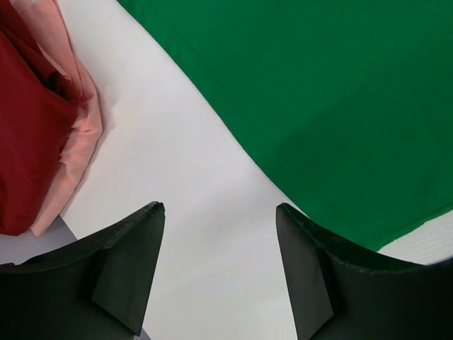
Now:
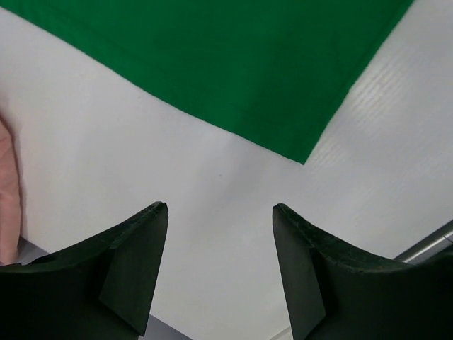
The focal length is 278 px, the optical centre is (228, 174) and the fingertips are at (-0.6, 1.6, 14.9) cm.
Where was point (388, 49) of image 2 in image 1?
out of view
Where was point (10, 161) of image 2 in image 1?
[90, 151]
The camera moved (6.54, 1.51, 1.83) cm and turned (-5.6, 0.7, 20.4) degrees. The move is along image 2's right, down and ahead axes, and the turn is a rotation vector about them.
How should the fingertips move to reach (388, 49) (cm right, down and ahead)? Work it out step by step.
Match in image 1: out of view, so can't triangulate
Estimated depth: about 16.2 cm
Right of the camera = (x - centre x) * depth / focal length = (388 - 228) * 16.2 / 278 = 9.3 cm
Down from the camera = (y - centre y) * depth / focal length = (49 - 174) * 16.2 / 278 = -7.3 cm
Offset = (right, down, depth) - fingertips = (9.3, -7.3, 16.2) - (-0.6, 1.6, 14.9) = (9.9, -8.9, 1.3) cm
Is that point where the fingertips would close? no
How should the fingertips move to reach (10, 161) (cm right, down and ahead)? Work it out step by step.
Match in image 1: (90, 151)
Lens distortion: small
Corrected for the turn = (90, 151) rotated by (5.6, -0.7, -20.4) degrees = (81, 175)
Disparity in x = 81 - 10 = 71 px
Pixels from centre = 81 - 228 = -147 px
Depth = (focal length * move right - pixels from centre * move ahead) / disparity = (278 * 6.54 - (-147) * 1.83) / 71 = (1818.12 - (-269.01)) / 71 = 2087.13 / 71 = 29.4 cm
Right of the camera: about -23.4 cm
Down from the camera: about -1.4 cm
Offset = (right, down, depth) - fingertips = (-23.4, -1.4, 29.4) - (-0.6, 1.6, 14.9) = (-22.8, -3.0, 14.5) cm
Is that point where the fingertips would close? no
